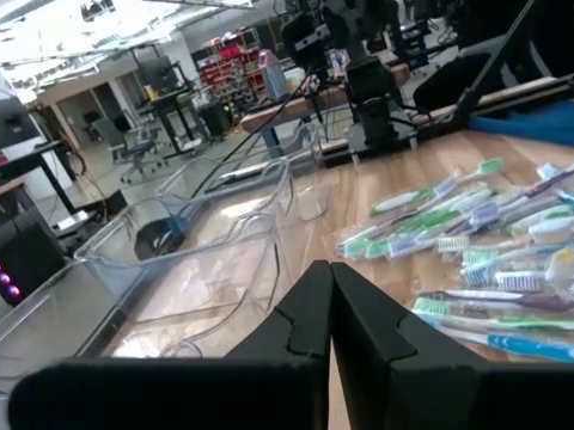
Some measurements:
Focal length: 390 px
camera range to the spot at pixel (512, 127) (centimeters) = 61
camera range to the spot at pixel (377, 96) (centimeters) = 68
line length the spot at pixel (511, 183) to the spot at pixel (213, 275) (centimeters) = 40
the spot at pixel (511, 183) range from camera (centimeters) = 48
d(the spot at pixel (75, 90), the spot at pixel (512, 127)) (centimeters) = 585
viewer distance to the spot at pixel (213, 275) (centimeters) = 53
